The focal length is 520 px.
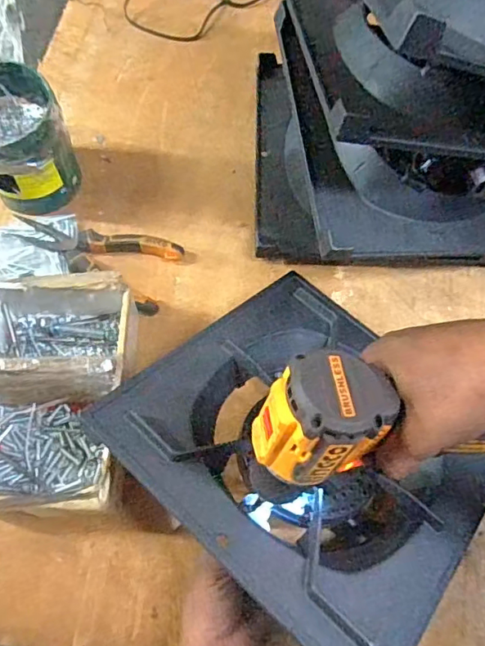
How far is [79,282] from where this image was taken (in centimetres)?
53.3

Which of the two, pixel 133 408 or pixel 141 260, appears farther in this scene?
pixel 141 260

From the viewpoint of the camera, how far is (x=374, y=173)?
541 millimetres

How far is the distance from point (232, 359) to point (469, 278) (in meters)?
0.33

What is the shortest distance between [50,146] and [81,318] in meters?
0.19

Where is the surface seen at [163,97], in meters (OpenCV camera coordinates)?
(-0.108, -0.307, 0.722)

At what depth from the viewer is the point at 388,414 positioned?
0.29 metres

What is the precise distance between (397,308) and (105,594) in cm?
43.4

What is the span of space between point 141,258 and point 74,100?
25.9cm

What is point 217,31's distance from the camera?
755mm

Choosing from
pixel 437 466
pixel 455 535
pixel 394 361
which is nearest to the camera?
pixel 394 361

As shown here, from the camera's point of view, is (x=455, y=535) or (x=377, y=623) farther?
(x=455, y=535)

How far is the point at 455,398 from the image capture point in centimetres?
27.9

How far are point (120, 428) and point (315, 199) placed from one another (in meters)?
0.29

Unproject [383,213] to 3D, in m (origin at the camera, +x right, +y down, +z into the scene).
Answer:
(0.149, -0.115, 0.551)

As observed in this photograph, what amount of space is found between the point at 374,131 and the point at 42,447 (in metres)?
0.45

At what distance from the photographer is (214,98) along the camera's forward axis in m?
0.72

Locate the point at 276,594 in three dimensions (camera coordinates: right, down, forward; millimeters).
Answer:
(24, 191, 363)

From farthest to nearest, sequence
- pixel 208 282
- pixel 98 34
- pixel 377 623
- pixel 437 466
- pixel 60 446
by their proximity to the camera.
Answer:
pixel 98 34 > pixel 208 282 > pixel 60 446 > pixel 437 466 > pixel 377 623

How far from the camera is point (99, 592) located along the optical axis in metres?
0.49

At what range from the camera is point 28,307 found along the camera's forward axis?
23.24 inches

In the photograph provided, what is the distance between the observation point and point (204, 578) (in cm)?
43.1

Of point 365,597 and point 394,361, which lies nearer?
point 394,361
